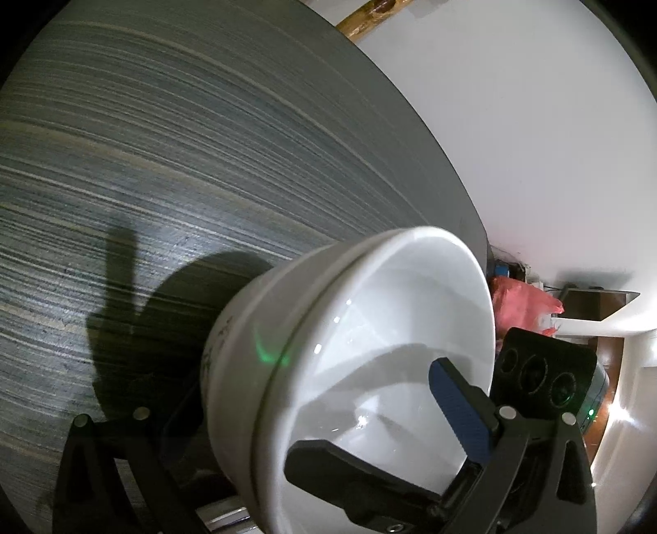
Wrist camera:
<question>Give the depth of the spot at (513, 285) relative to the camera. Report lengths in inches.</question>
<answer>Around 35.2 inches.</answer>
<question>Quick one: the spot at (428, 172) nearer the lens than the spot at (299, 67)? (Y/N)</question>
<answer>N.</answer>
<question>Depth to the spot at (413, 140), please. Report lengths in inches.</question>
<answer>Around 11.1 inches.</answer>
